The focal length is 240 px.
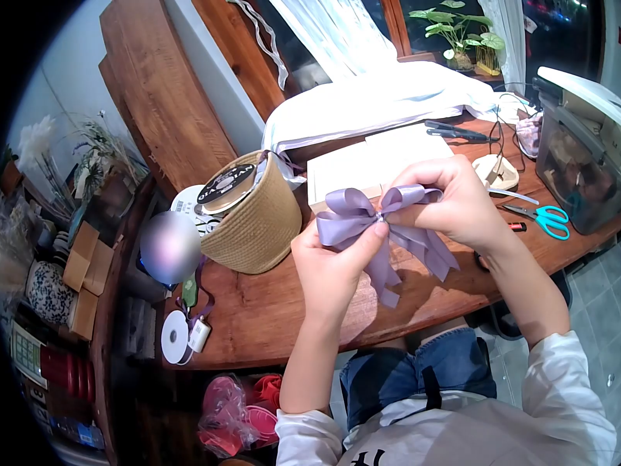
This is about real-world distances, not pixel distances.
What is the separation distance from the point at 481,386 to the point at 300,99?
0.94 m

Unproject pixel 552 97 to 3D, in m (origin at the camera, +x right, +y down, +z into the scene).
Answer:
(0.456, -0.293, 0.226)

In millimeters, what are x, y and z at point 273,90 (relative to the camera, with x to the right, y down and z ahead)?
(-139, -460, 675)

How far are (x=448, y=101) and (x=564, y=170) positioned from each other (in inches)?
15.12

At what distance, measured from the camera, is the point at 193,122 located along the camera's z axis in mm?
559

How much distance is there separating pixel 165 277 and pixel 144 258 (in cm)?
23.4

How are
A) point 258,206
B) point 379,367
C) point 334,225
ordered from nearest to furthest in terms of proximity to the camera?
point 334,225 → point 258,206 → point 379,367

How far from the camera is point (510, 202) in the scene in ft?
1.27

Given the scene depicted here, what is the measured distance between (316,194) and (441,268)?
43.8cm

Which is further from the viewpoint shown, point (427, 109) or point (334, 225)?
point (427, 109)

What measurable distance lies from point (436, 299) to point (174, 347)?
28.31 inches

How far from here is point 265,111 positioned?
28.70 inches

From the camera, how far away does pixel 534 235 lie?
333mm

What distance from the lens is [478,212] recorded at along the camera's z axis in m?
0.16

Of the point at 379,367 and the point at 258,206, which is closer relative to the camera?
the point at 258,206

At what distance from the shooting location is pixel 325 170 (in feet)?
2.17

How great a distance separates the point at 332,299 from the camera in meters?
0.21

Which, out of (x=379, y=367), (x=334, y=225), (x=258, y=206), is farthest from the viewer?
(x=379, y=367)

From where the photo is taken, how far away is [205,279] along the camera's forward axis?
2.306 ft

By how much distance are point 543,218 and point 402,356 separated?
1.671 ft

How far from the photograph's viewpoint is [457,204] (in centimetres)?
16.3

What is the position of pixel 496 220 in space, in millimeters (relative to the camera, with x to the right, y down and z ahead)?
(158, -13, 159)
